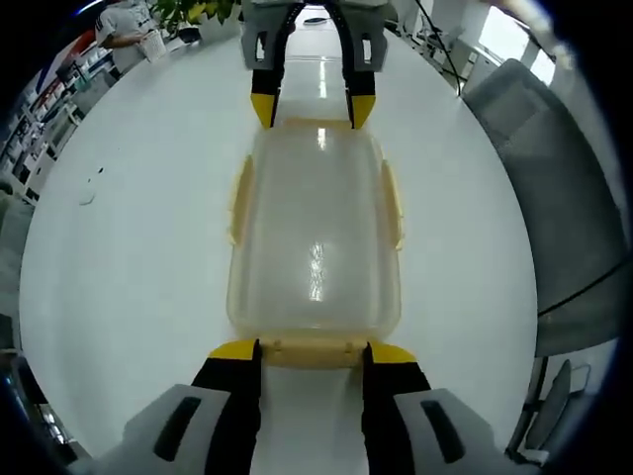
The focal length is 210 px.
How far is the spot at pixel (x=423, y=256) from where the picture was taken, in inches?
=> 5.6 in, roughly.
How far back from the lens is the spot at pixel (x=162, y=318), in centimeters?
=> The camera is 12.3 cm from the spot at pixel (x=162, y=318).
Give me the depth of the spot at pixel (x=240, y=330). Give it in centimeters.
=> Depth: 12.2 cm.
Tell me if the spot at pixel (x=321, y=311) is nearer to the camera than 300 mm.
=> Yes
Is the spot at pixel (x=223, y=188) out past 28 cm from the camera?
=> No
